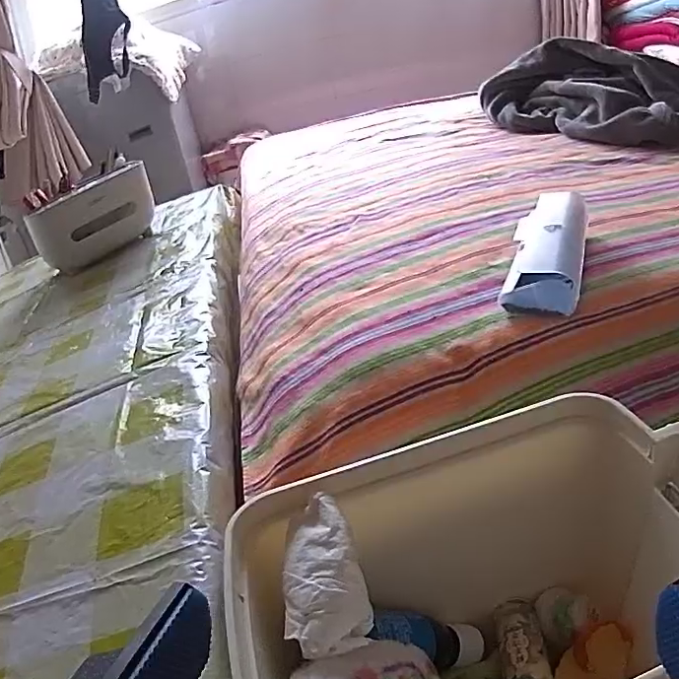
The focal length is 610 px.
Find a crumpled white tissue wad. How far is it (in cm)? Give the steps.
Location: (323, 575)
Opposite edges: (282, 577), (363, 574)
Apparent size = √((363 − 282)² + (577 − 574)²) = 81 px
True size ≈ 3.7 cm
Distance = focal length × true size ÷ apparent size = 610 × 3.7 ÷ 81 = 27.9 cm
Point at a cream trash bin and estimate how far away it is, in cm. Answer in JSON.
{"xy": [634, 476], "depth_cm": 30.0}
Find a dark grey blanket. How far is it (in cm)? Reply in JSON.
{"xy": [609, 92], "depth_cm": 78.3}
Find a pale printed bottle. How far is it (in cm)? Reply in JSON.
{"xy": [525, 658], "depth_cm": 33.2}
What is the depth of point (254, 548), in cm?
28.6
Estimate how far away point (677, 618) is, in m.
0.101
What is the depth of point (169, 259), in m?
0.711
